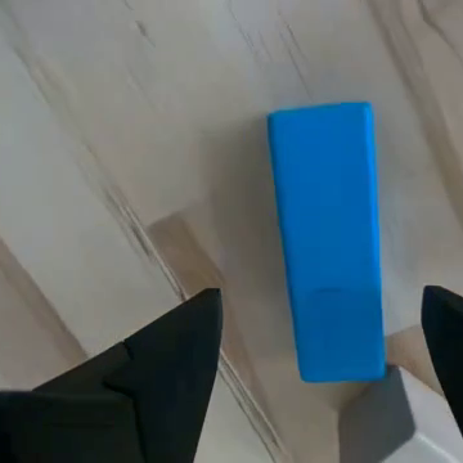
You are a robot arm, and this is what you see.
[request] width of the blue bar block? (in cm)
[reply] 2.3
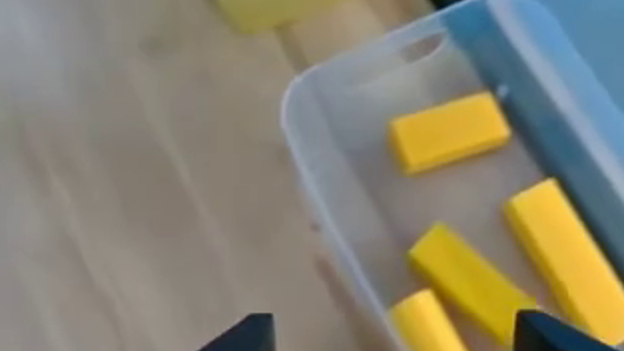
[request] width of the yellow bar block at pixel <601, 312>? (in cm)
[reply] 3.2
